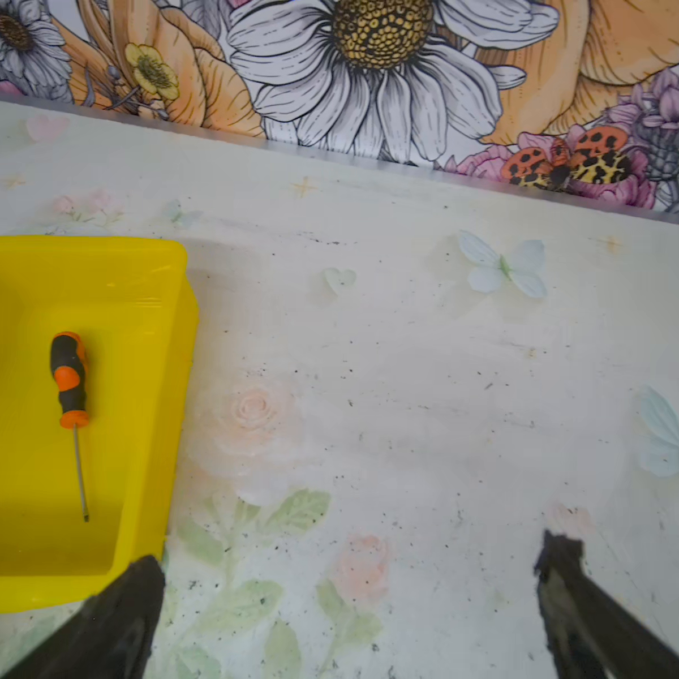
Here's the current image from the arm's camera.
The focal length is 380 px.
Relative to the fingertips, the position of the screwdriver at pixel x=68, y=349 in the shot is higher.
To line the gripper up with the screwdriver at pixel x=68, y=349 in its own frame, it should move 23.5 cm left and 5.3 cm down.
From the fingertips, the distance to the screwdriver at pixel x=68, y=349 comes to 33.3 cm.
